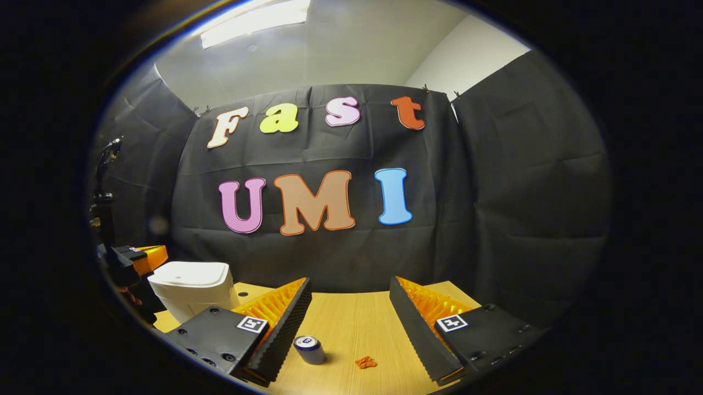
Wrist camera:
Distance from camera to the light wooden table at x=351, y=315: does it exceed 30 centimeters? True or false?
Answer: true
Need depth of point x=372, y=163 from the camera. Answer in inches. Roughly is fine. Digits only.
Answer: 34
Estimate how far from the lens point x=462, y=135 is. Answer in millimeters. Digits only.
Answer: 960
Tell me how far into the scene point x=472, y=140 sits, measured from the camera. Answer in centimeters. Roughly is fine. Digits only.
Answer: 88
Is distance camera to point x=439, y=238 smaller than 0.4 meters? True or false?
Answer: false
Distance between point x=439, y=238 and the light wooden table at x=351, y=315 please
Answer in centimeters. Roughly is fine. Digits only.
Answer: 65
